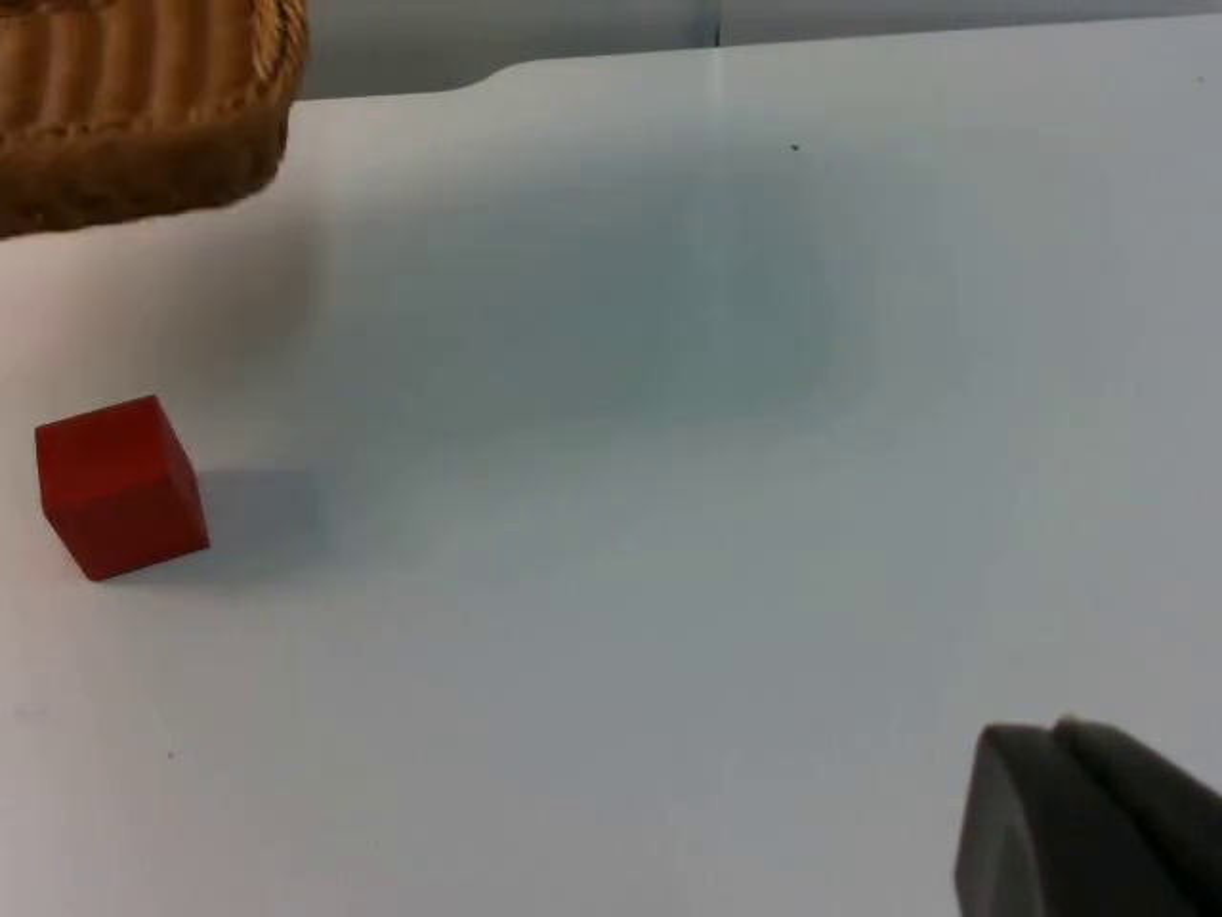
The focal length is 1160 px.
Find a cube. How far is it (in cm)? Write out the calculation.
Location: (119, 484)
Edges: (96, 412), (141, 568)
Size in the image = √((141 − 96)² + (568 − 412)²) = 162 px
Physical size ≈ 6.7 cm
Distance from the camera = focal length × physical size ÷ size in the image = 1160 × 6.7 ÷ 162 = 48.0 cm
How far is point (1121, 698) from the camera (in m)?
0.432
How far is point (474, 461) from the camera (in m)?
0.524
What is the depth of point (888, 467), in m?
0.510
